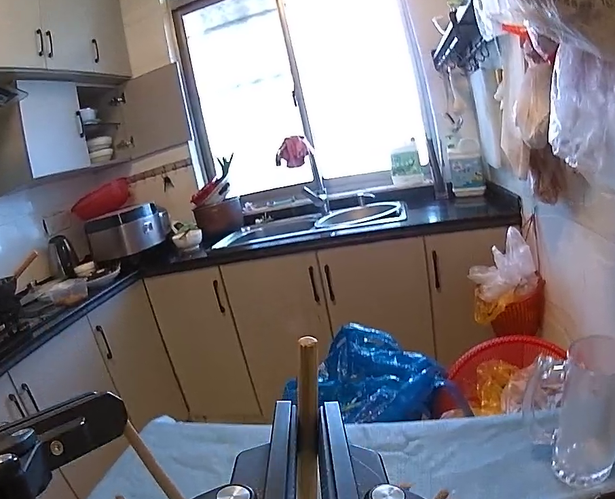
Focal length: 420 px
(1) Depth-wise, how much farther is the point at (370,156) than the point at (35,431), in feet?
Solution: 6.0 feet
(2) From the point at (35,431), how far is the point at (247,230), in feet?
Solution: 5.8 feet
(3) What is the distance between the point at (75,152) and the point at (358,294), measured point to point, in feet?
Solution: 4.4 feet
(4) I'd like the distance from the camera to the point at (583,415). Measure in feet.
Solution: 1.1 feet
